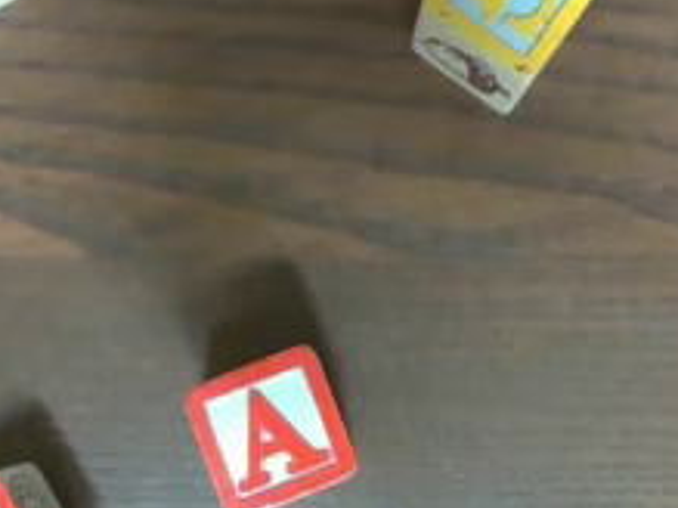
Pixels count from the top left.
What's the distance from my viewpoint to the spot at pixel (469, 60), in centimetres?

23.8 cm.

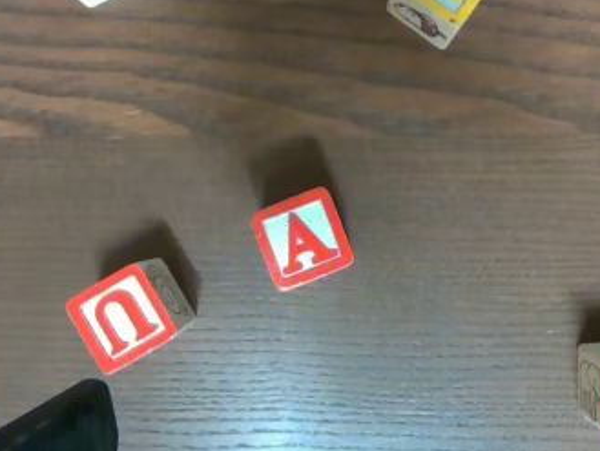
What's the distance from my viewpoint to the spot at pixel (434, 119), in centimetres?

24.1 cm.

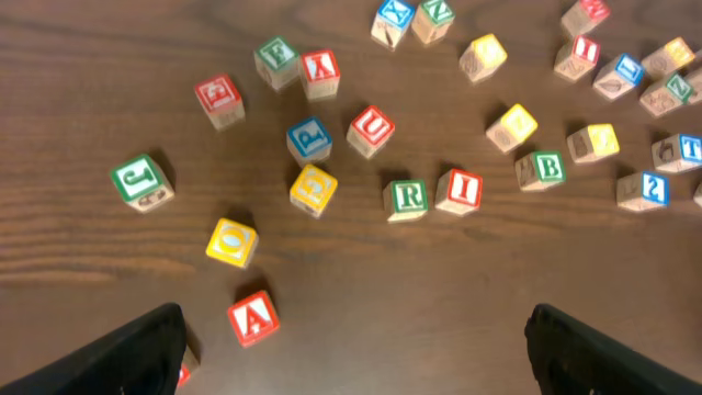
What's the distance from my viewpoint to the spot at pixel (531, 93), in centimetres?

39.0 cm.

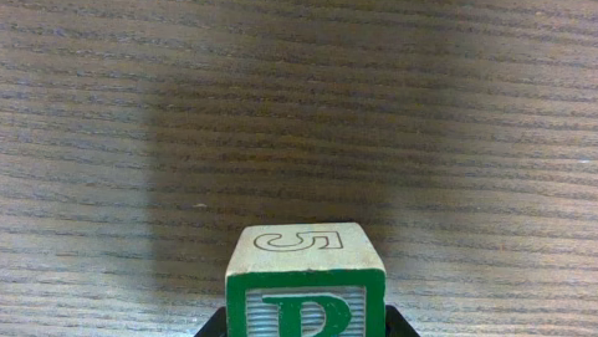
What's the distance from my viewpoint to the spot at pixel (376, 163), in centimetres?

10.3 cm.

